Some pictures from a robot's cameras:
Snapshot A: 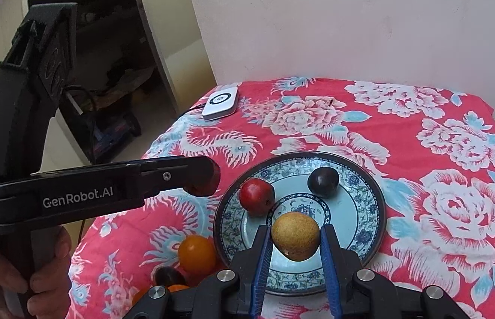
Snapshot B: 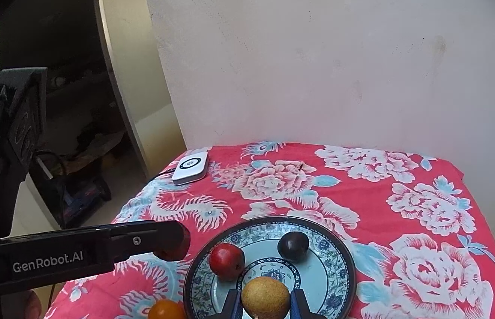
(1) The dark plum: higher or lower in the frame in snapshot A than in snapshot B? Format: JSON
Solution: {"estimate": "higher"}
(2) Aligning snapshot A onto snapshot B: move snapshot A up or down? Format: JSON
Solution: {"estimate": "down"}
